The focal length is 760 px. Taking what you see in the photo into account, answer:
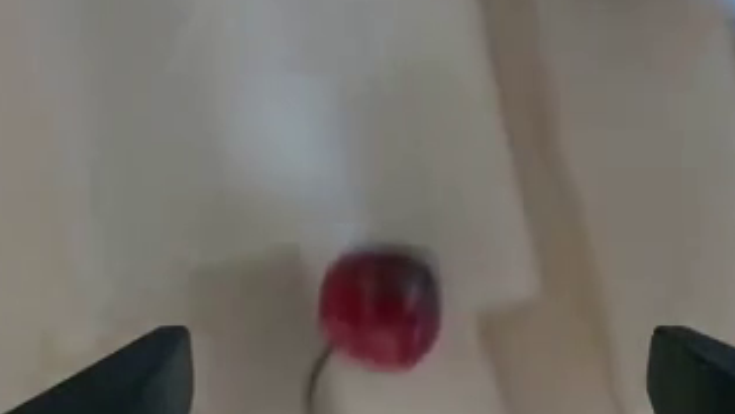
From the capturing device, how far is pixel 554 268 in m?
0.14

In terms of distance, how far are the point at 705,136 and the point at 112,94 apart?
0.11m

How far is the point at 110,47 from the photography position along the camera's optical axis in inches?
5.81

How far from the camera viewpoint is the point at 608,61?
140mm

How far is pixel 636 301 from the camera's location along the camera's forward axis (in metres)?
0.14

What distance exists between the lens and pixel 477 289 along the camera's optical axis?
0.15 meters

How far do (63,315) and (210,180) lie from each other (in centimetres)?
4.1

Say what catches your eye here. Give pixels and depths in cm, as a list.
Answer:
- cherry (380, 308): 13.3 cm

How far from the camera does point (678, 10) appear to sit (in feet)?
0.45

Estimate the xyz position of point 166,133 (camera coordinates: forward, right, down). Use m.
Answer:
(0.148, -0.039, -0.014)

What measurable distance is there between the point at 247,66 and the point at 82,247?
49mm

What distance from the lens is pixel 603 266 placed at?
143 millimetres

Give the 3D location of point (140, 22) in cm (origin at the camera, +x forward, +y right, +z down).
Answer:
(14.7, -4.3, -3.5)

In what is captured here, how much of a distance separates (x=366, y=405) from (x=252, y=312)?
1.15 inches

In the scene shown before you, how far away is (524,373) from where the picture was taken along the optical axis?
147mm
